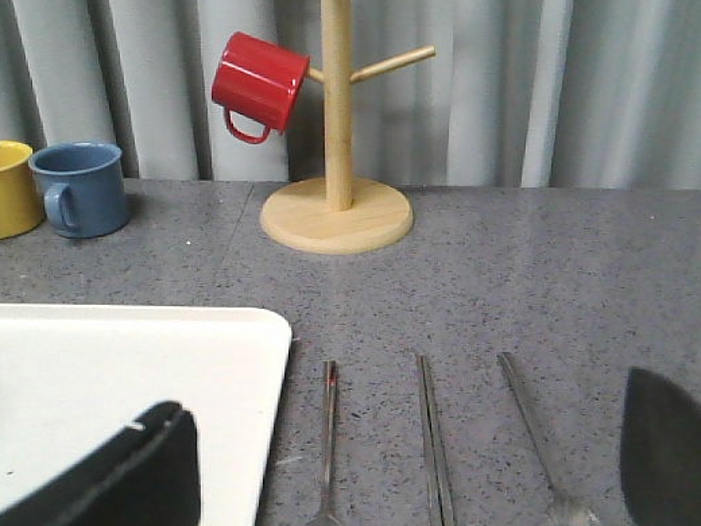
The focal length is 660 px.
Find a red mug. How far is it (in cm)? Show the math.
Position in the image: (260, 76)
Edges: (214, 76), (292, 105)
Span in pixels = √((292 - 214)² + (105 - 76)²) = 83 px
Physical span ≈ 7.1 cm
Depth = focal length · physical span / span in pixels = 660 · 7.1 / 83 = 56.5 cm
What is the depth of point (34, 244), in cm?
59.1
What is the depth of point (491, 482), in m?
0.383
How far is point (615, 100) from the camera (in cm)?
70.8
